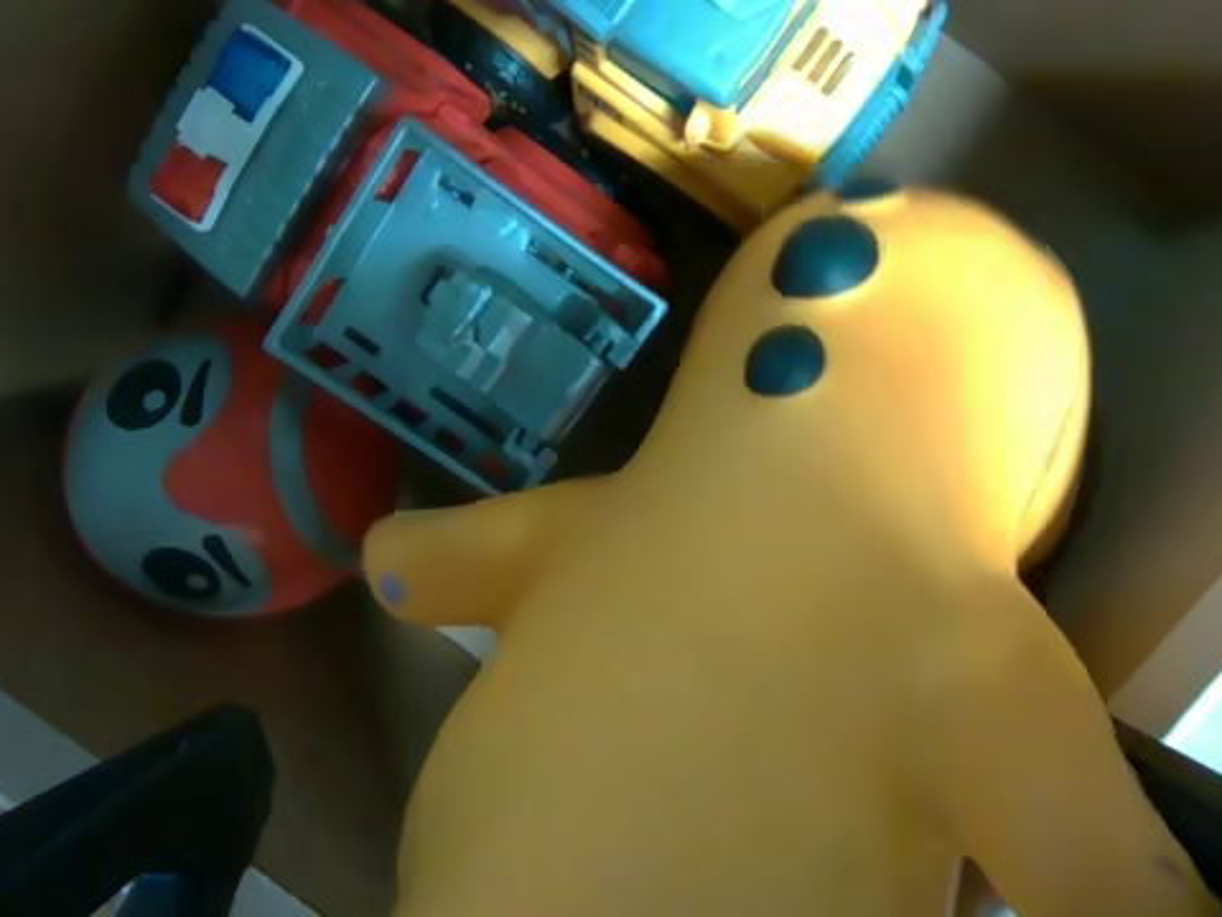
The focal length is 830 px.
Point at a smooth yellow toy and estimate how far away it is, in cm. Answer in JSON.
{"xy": [846, 587], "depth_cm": 8.8}
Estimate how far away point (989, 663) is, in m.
0.081
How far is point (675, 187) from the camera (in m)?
0.146
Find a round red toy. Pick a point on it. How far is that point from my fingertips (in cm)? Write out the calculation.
Where the fingertips would meet: at (638, 752), depth ≈ 9.5 cm
Round red toy: at (207, 485), depth ≈ 14.1 cm
Forward = object depth − fingertip depth = 14.1 − 9.5 = 4.6 cm
Right of the fingertips ≈ -7.4 cm
Down from the fingertips ≈ -2.9 cm
Distance = √(forward² + right² + down²) = √(4.6² + (-7.4)² + (-2.9)²) = 9.2 cm
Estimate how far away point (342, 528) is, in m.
0.150
